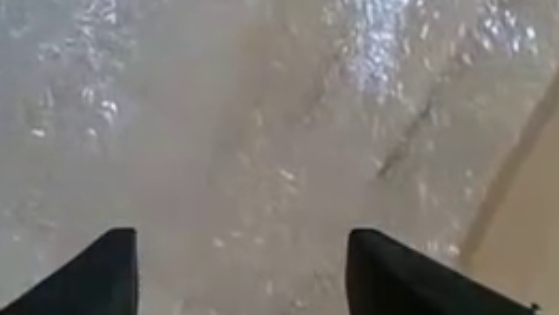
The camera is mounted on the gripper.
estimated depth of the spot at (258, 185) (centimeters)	27.2
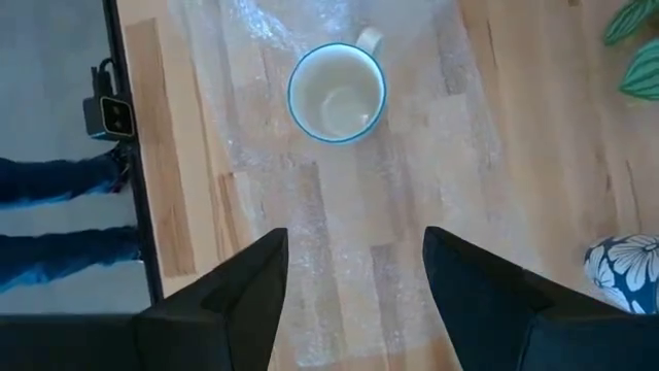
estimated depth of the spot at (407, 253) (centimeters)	38.1
